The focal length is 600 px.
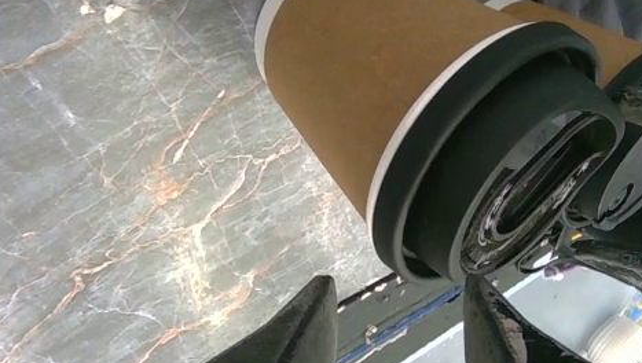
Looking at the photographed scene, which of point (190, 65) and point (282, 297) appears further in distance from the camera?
point (282, 297)

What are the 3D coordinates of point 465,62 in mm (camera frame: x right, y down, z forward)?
(36, -30, 147)

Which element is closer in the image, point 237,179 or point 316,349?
point 316,349

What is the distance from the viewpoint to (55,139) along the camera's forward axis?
0.203m

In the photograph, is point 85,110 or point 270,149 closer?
point 85,110

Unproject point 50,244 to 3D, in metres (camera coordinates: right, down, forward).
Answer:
(-0.095, 0.023, 0.225)

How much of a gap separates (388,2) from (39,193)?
0.131 metres

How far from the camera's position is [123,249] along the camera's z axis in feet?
0.805

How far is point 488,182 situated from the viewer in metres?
0.145

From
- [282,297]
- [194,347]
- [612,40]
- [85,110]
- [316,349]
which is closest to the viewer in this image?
[316,349]

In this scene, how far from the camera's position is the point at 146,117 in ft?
0.709

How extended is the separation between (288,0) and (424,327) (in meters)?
0.315

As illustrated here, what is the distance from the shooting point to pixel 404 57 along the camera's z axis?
0.160 meters

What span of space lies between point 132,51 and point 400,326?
0.294 meters

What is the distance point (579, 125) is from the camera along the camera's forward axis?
0.156 metres

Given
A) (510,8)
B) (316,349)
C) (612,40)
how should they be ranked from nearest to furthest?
(316,349) → (612,40) → (510,8)

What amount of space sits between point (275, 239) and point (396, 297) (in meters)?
0.141

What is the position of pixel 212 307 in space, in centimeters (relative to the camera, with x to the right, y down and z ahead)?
(-5.2, 6.2, 29.9)

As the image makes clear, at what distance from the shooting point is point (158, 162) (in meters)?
0.231

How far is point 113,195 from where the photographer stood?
22.8cm

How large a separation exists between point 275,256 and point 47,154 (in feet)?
0.417

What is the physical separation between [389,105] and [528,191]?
0.160ft

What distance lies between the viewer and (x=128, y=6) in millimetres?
191
